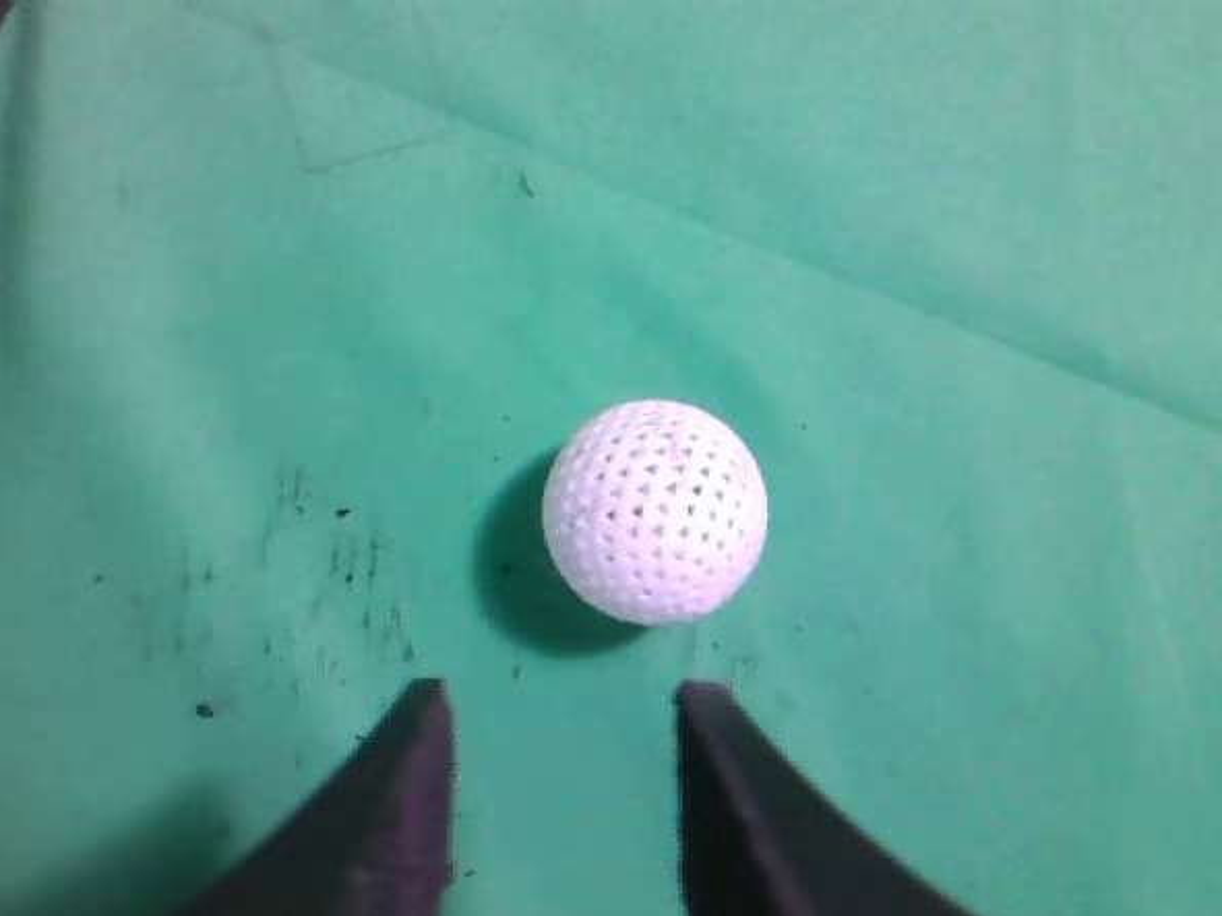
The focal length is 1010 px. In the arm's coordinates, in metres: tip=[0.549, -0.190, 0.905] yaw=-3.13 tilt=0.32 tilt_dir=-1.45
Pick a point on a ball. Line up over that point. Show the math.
Ball: pixel (654, 513)
Going straight down, the gripper lands at: (560, 568)
Offset right in the image ≈ 0.016 m
Offset up in the image ≈ 0.011 m
Image right, in the arm's axes = (cos(yaw), sin(yaw)) = (cos(-3.13), sin(-3.13)) = (-1.000, -0.012)
Image up, in the arm's axes = (-sin(yaw), cos(yaw)) = (0.012, -1.000)
Move = offset right × image right + offset up × image up = 0.016 × (-1.000, -0.012) + 0.011 × (0.012, -1.000) = (-0.016, -0.011) m
New position = tip + move = (0.549, -0.190) + (-0.016, -0.011) = (0.533, -0.201) m
Length of the move = √((-0.016)² + (-0.011)²) = 0.019 m
Lined up to begin with (within 0.02 m)? 0.019 < 0.02, so yes
